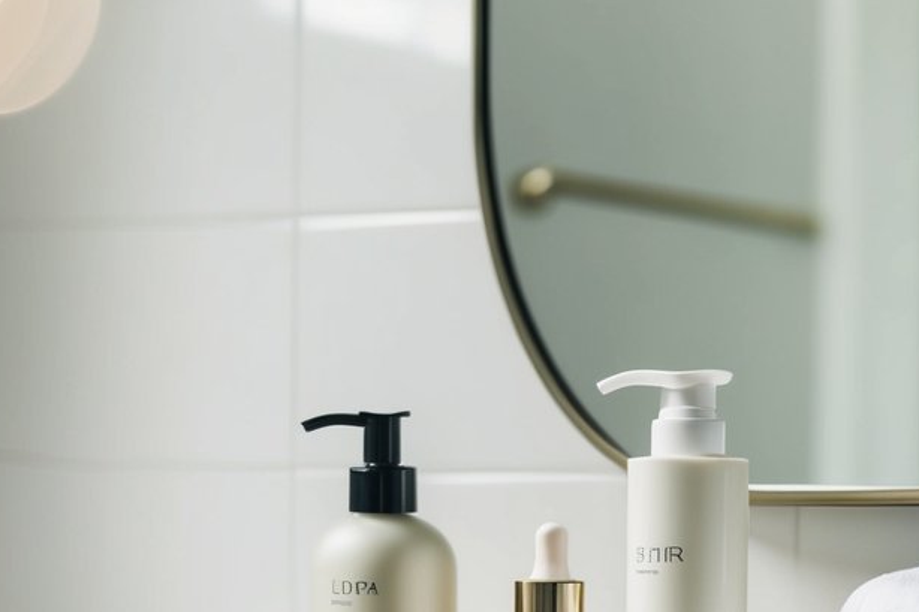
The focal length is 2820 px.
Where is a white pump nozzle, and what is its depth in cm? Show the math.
Pixel: (678, 409)
Endpoints: (618, 371), (723, 436)
Size in pixels = √((723 - 618)² + (436 - 371)²) = 123 px
Real size ≈ 5.0 cm
Distance from the camera = focal length × real size / size in pixels = 2820 × 5.0 / 123 = 114.6 cm
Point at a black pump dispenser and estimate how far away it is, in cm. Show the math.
Pixel: (379, 463)
Endpoints: (355, 416), (401, 515)
Size in pixels = √((401 - 355)² + (515 - 416)²) = 109 px
Real size ≈ 4.8 cm
Distance from the camera = focal length × real size / size in pixels = 2820 × 4.8 / 109 = 124.2 cm
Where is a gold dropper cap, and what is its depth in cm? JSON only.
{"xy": [550, 590], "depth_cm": 117.9}
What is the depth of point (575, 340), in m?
1.343
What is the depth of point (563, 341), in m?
1.345
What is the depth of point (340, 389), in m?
1.418
